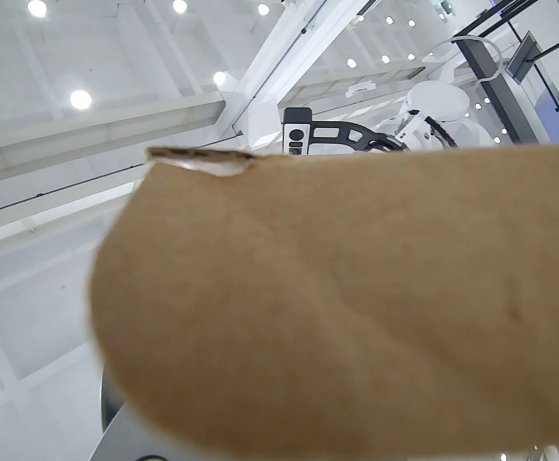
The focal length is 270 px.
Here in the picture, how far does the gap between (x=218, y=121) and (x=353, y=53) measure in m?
3.10

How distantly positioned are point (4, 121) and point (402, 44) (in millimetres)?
6703

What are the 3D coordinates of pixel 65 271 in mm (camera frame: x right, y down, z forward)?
(-2586, 505, 2982)

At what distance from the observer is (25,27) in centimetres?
264.1

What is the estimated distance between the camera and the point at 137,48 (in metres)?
3.35

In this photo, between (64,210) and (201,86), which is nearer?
(64,210)

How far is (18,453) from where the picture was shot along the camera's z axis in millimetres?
2498

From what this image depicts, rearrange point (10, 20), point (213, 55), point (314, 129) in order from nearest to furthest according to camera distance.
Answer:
point (314, 129), point (10, 20), point (213, 55)

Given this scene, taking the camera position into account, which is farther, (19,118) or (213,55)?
(213,55)

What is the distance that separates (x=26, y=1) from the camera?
261.7cm

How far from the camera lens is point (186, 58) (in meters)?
3.72

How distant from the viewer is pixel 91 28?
3.06 m

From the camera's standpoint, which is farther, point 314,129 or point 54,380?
point 54,380

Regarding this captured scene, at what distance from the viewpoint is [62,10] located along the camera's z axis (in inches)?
112.80

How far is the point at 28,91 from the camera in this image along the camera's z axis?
2.67 metres

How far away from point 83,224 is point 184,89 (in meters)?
2.32

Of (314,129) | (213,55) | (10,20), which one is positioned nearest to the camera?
(314,129)

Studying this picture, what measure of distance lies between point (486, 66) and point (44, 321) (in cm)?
432.6

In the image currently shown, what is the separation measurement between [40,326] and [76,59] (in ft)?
10.71

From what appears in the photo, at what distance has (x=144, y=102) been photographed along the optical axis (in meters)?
3.37

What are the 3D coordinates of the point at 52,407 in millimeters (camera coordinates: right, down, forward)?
(-2509, 1970, 2729)

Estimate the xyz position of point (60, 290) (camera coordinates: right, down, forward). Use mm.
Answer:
(-2600, 730, 2933)

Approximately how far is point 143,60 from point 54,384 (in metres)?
4.18
